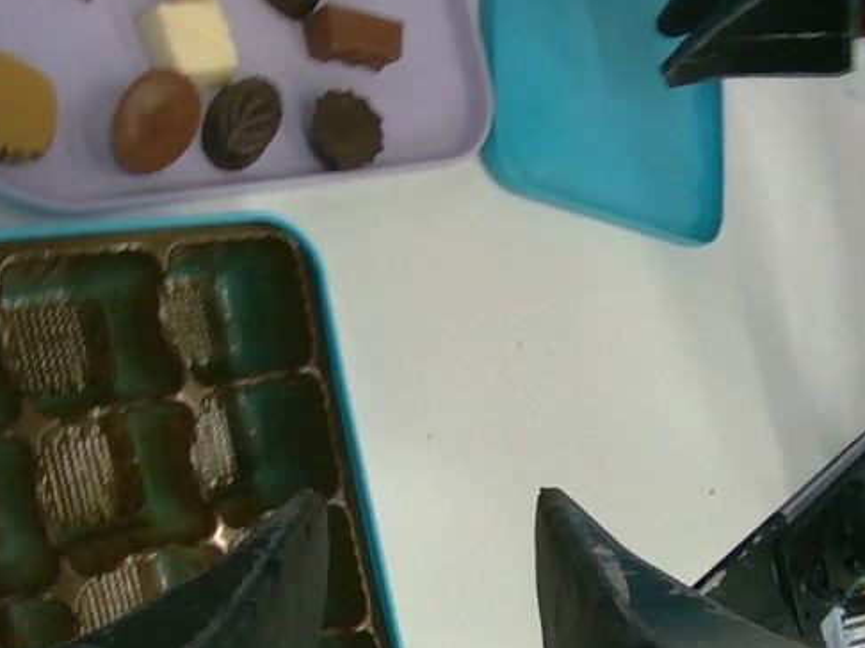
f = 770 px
How much lateral travel brings the tool tip in line with the purple tray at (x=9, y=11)? Give it in cm. -> Around 12.9 cm to the left.
what is distance of the purple tray to the camera
Give it in cm. -> Looks like 23.4 cm.
